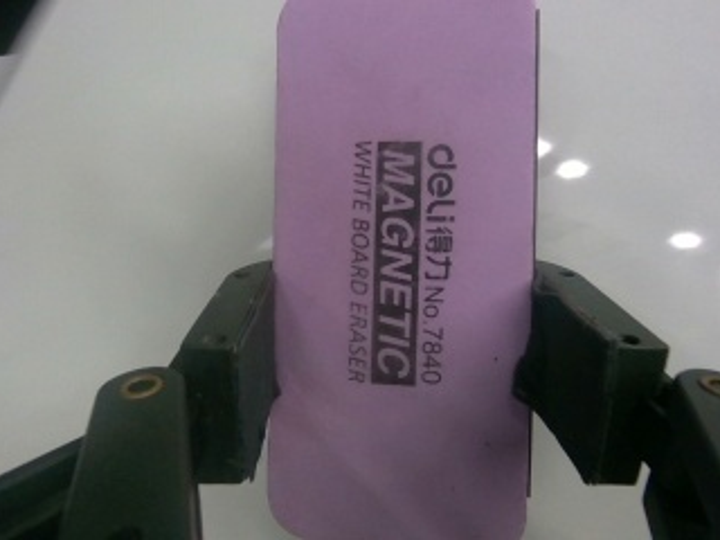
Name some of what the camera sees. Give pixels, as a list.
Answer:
- eraser (401, 271)

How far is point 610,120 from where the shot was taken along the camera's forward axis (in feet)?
0.549

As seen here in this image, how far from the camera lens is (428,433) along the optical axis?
0.095 m

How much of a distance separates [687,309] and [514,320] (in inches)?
4.20

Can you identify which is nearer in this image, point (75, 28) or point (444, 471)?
point (444, 471)

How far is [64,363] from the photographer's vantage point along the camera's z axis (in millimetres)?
162

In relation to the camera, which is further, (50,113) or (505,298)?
(50,113)

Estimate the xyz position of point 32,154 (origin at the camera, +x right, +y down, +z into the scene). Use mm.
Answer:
(-109, -39, 161)

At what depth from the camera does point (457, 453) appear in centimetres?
9.5

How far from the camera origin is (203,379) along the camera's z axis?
6.6cm

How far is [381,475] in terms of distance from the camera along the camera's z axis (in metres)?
0.097

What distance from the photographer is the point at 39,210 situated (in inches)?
6.39

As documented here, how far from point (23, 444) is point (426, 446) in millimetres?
144

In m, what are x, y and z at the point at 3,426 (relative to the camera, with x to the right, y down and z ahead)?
(-0.120, 0.053, 0.162)

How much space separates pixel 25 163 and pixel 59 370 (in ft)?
0.231

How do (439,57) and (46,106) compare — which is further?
(46,106)

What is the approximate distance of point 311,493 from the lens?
9.8 cm
